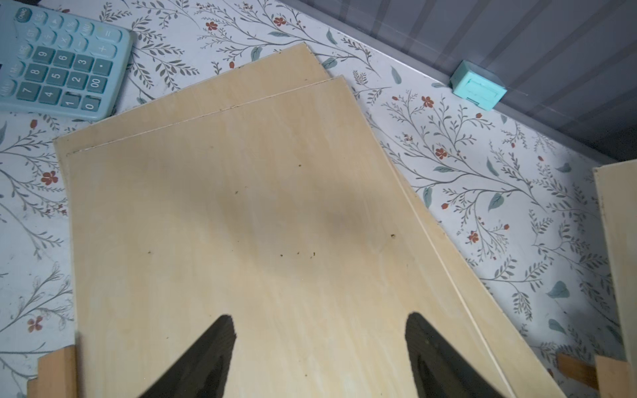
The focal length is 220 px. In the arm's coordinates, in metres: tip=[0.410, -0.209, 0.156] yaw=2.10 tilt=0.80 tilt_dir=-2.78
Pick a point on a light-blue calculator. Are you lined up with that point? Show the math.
Light-blue calculator: at (65, 54)
Going straight down, the gripper lands at: (298, 302)
Gap right in the picture ≈ -0.254 m
Gap up in the picture ≈ 0.235 m
Picture right, in the arm's axes = (cos(yaw), sin(yaw)) = (cos(2.10), sin(2.10)) = (-0.505, 0.863)
Picture up, in the arm's axes = (-sin(yaw), cos(yaw)) = (-0.863, -0.505)
Move = gap right × picture right + gap up × picture up = -0.254 × (-0.505, 0.863) + 0.235 × (-0.863, -0.505) = (-0.075, -0.338) m
Goal = tip + move = (0.410, -0.209) + (-0.075, -0.338) = (0.335, -0.547) m
Length of the move = √((-0.075)² + (-0.338)²) = 0.346 m
Lined up (within 0.02 m)? 0.346 ≥ 0.02, so no
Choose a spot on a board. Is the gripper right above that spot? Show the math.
Board: at (288, 183)
Going straight down, the gripper lands at: (298, 302)
Gap right in the picture ≈ -0.011 m
Gap up in the picture ≈ 0.099 m
Picture right, in the arm's axes = (cos(yaw), sin(yaw)) = (cos(2.10), sin(2.10)) = (-0.505, 0.863)
Picture up, in the arm's axes = (-sin(yaw), cos(yaw)) = (-0.863, -0.505)
Move = gap right × picture right + gap up × picture up = -0.011 × (-0.505, 0.863) + 0.099 × (-0.863, -0.505) = (-0.080, -0.059) m
Goal = tip + move = (0.410, -0.209) + (-0.080, -0.059) = (0.330, -0.268) m
Length of the move = √((-0.080)² + (-0.059)²) = 0.099 m
Lined up (within 0.02 m)? 0.099 ≥ 0.02, so no
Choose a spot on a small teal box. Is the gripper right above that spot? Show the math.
Small teal box: at (476, 85)
Going straight down, the gripper lands at: (298, 302)
Gap right in the picture ≈ 0.239 m
Gap up in the picture ≈ 0.251 m
Picture right, in the arm's axes = (cos(yaw), sin(yaw)) = (cos(2.10), sin(2.10)) = (-0.505, 0.863)
Picture up, in the arm's axes = (-sin(yaw), cos(yaw)) = (-0.863, -0.505)
Move = gap right × picture right + gap up × picture up = 0.239 × (-0.505, 0.863) + 0.251 × (-0.863, -0.505) = (-0.337, 0.080) m
Goal = tip + move = (0.410, -0.209) + (-0.337, 0.080) = (0.073, -0.129) m
Length of the move = √((-0.337)² + 0.080²) = 0.346 m
Lined up (within 0.02 m)? 0.346 ≥ 0.02, so no
